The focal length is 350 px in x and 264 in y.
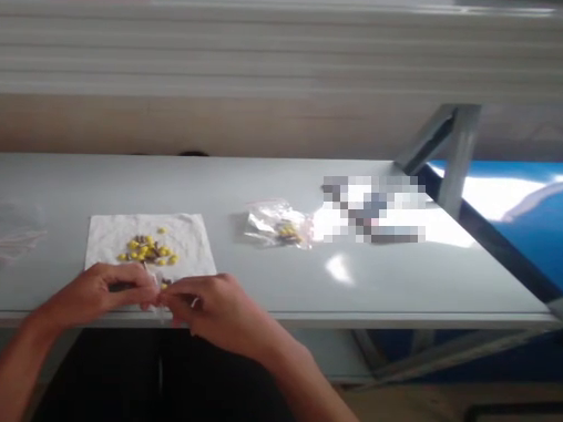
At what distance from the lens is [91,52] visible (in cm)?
11.2

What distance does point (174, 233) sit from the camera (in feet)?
1.724

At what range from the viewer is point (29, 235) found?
43.9 cm

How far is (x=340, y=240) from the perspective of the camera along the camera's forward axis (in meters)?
0.611

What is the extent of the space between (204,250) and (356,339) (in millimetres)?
665

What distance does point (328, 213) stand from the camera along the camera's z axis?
26.25 inches

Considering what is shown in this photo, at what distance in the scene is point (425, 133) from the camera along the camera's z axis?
2.563ft

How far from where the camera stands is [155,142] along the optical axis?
2.888 ft

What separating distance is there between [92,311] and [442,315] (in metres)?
0.428

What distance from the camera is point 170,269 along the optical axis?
47.5cm

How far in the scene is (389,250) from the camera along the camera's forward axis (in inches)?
24.83

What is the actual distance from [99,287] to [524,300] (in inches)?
21.14

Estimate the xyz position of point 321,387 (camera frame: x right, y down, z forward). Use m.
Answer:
(0.023, 0.193, 0.363)

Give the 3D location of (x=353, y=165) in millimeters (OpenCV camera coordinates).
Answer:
(130, -122, 762)

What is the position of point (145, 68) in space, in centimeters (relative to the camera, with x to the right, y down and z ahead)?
(-5.2, -7.6, 12.6)
